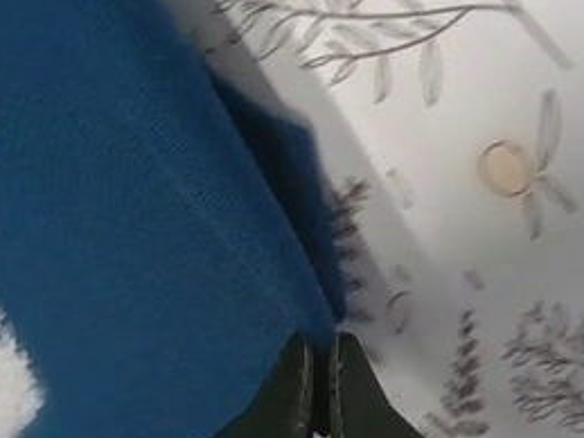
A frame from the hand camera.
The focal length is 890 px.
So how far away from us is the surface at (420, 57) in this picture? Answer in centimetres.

The surface at (420, 57) sits about 13.9 cm away.

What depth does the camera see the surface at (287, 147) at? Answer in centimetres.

Roughly 15.7 cm.

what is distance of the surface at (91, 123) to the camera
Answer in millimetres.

161 mm, roughly.

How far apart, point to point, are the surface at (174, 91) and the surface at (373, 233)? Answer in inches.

About 1.7 in apart.

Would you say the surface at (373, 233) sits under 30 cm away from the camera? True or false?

True.

